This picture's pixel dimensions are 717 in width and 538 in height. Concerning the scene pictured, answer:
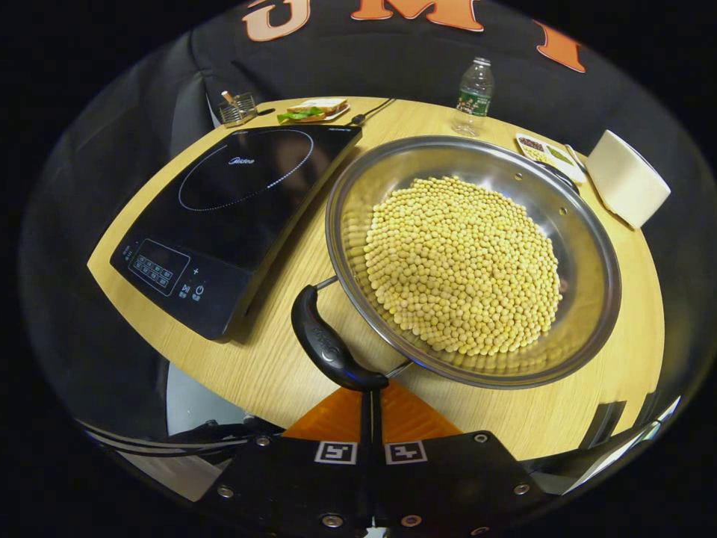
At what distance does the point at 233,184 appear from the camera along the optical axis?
0.779 ft

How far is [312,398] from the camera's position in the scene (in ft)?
0.533

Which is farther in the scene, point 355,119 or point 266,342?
point 355,119

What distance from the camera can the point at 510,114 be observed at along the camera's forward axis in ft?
1.451

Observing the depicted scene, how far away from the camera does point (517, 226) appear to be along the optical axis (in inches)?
8.65

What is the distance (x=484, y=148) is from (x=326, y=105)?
34.8 centimetres

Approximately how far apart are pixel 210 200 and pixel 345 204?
16.7 centimetres

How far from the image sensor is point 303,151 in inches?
10.27

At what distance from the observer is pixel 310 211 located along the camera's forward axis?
266 mm

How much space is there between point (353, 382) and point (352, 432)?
1.38 inches

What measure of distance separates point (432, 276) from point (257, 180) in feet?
0.715

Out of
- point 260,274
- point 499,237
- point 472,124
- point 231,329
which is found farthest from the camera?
point 472,124

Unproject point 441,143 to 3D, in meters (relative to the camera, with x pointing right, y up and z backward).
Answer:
(0.091, 0.160, -0.223)

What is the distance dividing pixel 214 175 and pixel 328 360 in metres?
0.294

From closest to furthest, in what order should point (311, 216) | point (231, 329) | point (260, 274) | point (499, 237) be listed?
1. point (231, 329)
2. point (260, 274)
3. point (499, 237)
4. point (311, 216)

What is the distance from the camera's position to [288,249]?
9.43 inches

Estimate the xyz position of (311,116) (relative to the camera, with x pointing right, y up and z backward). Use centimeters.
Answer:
(-9.7, 34.1, -37.7)

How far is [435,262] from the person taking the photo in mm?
206

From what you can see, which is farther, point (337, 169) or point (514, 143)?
point (514, 143)

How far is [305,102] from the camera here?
1.375ft

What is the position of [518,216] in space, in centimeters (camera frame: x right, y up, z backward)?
(18.3, 7.0, -22.5)

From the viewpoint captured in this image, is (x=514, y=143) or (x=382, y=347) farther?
(x=514, y=143)

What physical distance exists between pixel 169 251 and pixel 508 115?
835 millimetres
